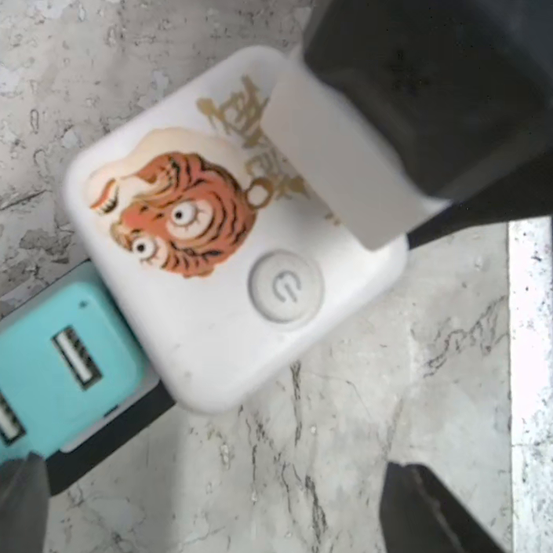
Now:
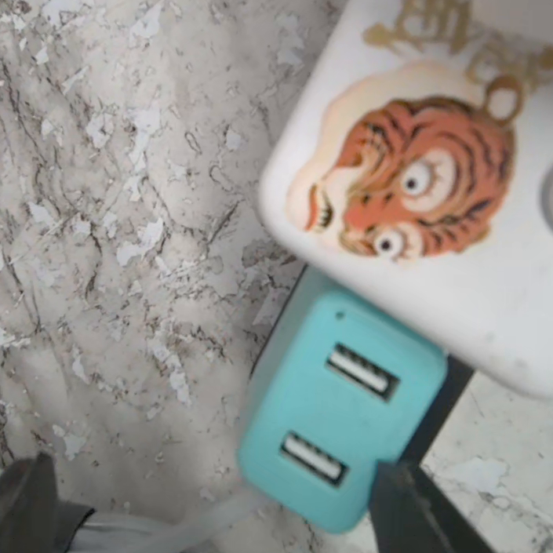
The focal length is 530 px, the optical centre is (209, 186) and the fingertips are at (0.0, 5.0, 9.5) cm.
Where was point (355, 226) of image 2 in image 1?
[127, 223]
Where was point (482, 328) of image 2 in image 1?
[176, 338]
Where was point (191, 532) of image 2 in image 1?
out of view
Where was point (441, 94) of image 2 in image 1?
[225, 168]
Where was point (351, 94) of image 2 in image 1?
[170, 133]
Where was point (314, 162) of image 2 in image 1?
[122, 163]
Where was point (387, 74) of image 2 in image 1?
[199, 135]
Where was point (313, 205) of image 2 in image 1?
[105, 192]
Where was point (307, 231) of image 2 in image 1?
[90, 209]
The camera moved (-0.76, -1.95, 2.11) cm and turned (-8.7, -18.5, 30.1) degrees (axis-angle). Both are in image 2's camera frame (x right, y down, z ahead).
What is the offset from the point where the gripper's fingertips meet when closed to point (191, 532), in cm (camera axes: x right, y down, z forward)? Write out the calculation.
Match in image 1: out of view, so can't triangulate
Depth ≈ 17.4 cm
Right of the camera ≈ -0.6 cm
Down from the camera ≈ 10.6 cm
Offset = (right, down, depth) - fingertips = (-0.6, 10.6, 17.4) - (0.0, 5.0, 9.5) = (-0.6, 5.6, 7.9) cm
Between the fingers? no
